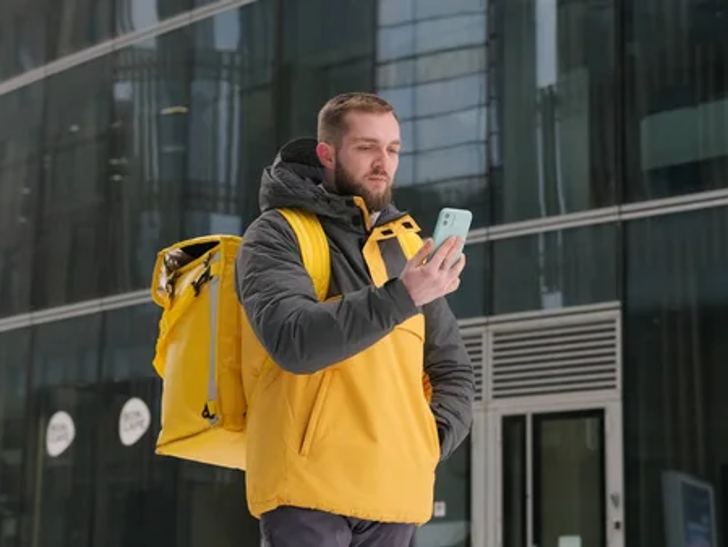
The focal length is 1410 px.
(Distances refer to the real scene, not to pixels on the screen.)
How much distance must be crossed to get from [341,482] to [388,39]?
1074 centimetres

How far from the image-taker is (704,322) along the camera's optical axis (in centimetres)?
1022

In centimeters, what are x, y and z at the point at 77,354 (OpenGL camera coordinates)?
(-322, -91, -1590)

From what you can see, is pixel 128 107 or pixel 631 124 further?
pixel 128 107

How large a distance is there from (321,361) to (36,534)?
1414 centimetres

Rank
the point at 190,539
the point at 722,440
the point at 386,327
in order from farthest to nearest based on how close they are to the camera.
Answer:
1. the point at 190,539
2. the point at 722,440
3. the point at 386,327

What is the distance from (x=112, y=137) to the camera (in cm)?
1606

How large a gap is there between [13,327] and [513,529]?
801cm

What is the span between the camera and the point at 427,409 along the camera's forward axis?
2.81 m

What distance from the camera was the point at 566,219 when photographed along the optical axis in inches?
442

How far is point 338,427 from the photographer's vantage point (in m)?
2.67

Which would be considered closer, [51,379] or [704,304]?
[704,304]

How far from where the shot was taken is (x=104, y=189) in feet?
52.4

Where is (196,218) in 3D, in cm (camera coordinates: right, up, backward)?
(-175, 58, -1477)

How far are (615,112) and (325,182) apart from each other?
27.5 ft

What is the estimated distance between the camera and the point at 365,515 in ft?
8.71

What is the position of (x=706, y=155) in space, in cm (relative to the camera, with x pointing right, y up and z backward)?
(256, 88, -1050)

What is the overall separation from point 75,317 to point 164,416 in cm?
1335

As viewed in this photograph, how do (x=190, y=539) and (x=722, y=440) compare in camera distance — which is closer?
(x=722, y=440)

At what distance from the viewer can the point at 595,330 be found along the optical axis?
10.8 m

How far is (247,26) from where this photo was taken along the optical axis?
14.7 meters

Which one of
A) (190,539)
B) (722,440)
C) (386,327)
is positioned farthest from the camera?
(190,539)

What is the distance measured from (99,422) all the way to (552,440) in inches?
244
